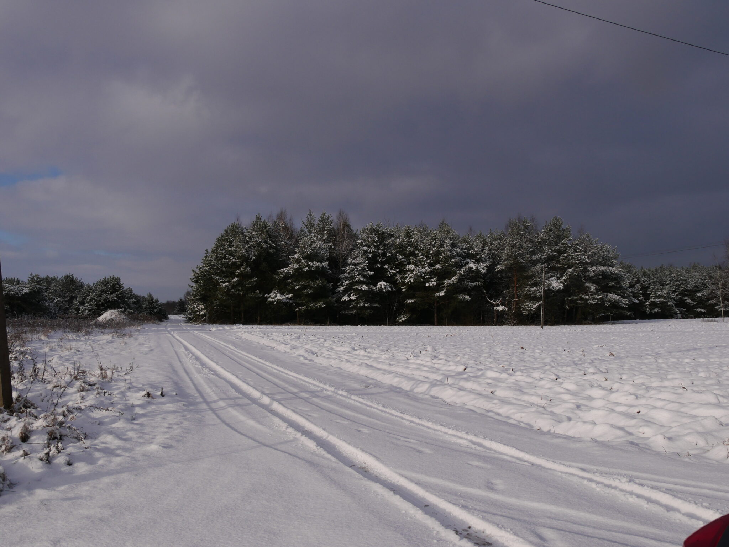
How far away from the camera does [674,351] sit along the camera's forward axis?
13703mm

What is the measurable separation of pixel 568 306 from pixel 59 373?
163ft

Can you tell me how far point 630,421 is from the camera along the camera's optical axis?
5.39m

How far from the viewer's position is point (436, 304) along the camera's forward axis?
4141 centimetres

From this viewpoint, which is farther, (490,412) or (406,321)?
(406,321)

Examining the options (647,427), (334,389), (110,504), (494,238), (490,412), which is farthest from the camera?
(494,238)

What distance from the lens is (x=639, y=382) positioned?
25.0 feet

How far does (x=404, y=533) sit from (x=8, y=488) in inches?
134

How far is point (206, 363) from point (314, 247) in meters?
29.2

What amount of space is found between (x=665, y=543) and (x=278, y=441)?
3.65m

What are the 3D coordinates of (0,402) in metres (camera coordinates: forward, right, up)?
(4.78, -4.62, -1.64)

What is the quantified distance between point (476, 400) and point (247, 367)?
5983 mm

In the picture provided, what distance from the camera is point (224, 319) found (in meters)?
44.3

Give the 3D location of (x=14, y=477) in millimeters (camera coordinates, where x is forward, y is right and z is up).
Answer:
(3395, -3159, -1843)

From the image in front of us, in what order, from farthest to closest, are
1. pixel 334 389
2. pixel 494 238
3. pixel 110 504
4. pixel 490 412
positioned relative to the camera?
1. pixel 494 238
2. pixel 334 389
3. pixel 490 412
4. pixel 110 504

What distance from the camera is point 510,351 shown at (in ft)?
46.4

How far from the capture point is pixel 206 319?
145ft

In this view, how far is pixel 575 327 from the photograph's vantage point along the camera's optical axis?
119ft

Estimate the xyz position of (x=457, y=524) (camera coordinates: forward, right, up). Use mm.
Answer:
(2723, 670, -1818)

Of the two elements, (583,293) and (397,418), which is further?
(583,293)

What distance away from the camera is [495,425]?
5.40 meters

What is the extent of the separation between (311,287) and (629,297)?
4572 centimetres

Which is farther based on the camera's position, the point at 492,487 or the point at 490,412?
the point at 490,412
